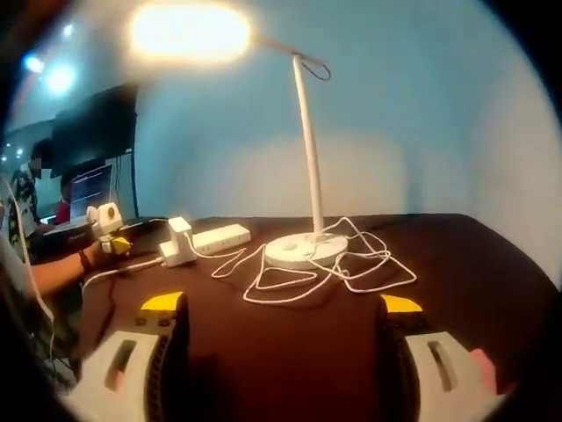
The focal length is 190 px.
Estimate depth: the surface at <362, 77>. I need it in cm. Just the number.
45.5
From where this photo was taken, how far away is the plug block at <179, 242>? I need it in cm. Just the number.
27.3
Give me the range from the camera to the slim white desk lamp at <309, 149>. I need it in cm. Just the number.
29.9
